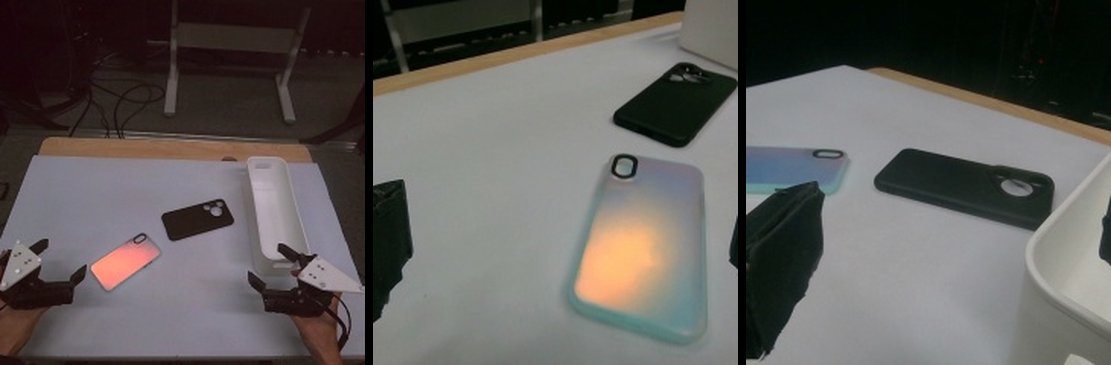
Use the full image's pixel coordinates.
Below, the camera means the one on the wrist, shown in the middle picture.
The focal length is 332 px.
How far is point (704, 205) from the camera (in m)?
0.245
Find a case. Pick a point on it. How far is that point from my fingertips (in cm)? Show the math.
Where the fingertips would meet: pixel (568, 204), depth ≈ 11.4 cm
Case: pixel (640, 251), depth ≈ 21.6 cm
Forward = object depth − fingertip depth = 21.6 − 11.4 = 10.2 cm
Right of the fingertips ≈ 5.6 cm
Down from the fingertips ≈ 3.8 cm
Distance = √(forward² + right² + down²) = √(10.2² + 5.6² + 3.8²) = 12.2 cm
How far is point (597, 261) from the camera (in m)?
0.211
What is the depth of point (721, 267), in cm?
20.6
